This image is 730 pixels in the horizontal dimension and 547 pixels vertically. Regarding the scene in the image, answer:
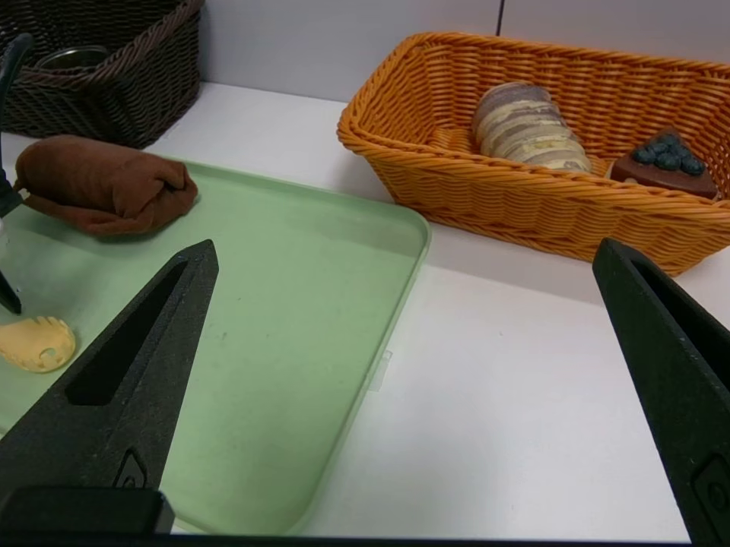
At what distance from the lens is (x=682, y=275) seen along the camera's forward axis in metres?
0.361

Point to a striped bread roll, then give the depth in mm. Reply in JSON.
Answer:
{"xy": [528, 125], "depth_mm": 388}

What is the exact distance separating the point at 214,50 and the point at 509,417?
517 mm

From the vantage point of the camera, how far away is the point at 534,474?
0.267 metres

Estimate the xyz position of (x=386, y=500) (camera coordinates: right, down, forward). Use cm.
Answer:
(1.1, 12.1, 26.0)

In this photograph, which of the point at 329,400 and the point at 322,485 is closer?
the point at 322,485

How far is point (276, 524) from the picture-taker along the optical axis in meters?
0.252

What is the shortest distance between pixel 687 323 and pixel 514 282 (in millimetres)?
277

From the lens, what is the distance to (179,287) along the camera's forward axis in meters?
0.096

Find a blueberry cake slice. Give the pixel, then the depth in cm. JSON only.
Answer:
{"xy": [665, 162], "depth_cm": 34.5}

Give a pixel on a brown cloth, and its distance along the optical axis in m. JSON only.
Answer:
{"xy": [103, 182], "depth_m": 0.371}

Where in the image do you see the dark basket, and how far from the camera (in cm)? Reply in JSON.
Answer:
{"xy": [99, 91], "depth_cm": 42.0}

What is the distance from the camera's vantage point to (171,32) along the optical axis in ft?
1.507

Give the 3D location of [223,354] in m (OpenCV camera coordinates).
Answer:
(-0.094, 0.054, 0.325)

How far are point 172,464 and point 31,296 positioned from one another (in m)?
0.193

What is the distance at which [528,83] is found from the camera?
0.440m

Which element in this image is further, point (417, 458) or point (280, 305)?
point (280, 305)

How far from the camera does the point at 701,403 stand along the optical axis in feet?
0.251

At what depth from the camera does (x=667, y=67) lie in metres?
0.399

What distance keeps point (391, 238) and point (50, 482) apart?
34.5 centimetres

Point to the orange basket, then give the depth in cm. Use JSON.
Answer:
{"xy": [555, 213], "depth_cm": 33.3}

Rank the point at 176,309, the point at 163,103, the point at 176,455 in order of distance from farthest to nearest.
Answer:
the point at 163,103
the point at 176,455
the point at 176,309
